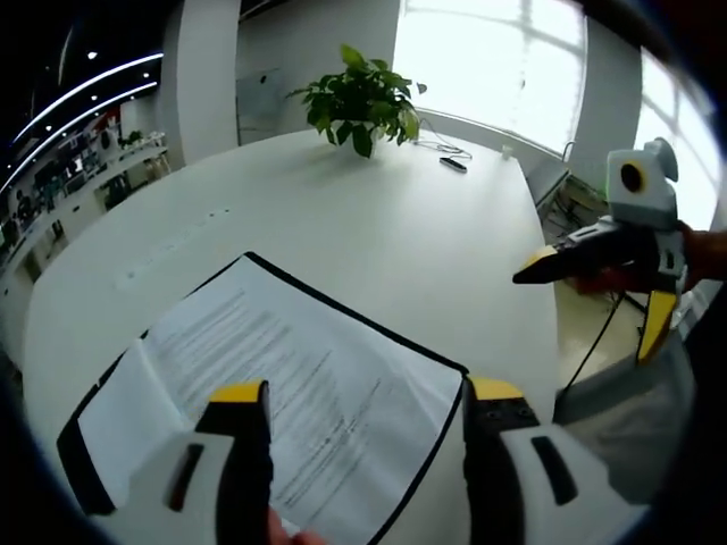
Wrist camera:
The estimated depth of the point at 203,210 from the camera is 0.41 m.
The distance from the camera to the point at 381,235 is 0.37 m.
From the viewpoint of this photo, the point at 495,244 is 0.38 m away.
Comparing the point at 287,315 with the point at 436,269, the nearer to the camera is the point at 287,315.
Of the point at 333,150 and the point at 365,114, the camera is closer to the point at 365,114.
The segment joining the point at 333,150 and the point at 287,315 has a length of 0.73 m.
